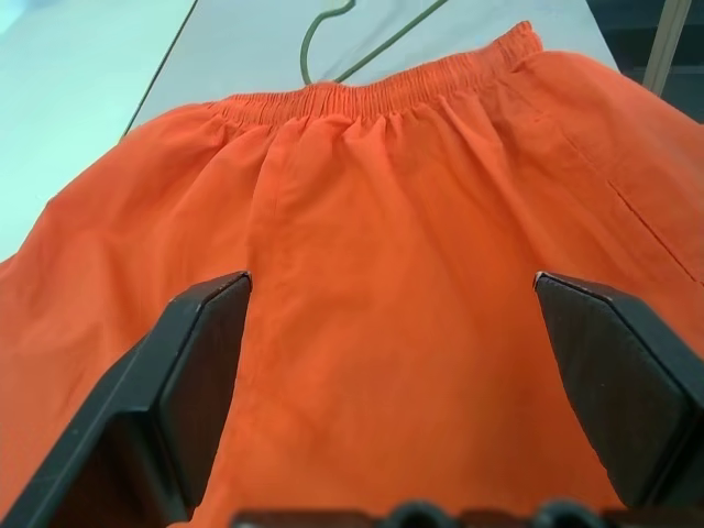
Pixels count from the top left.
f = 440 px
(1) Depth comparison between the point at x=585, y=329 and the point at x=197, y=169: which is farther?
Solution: point at x=197, y=169
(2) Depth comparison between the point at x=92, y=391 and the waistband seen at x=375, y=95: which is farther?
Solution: waistband seen at x=375, y=95
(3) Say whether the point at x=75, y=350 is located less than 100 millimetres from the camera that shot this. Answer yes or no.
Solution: No.
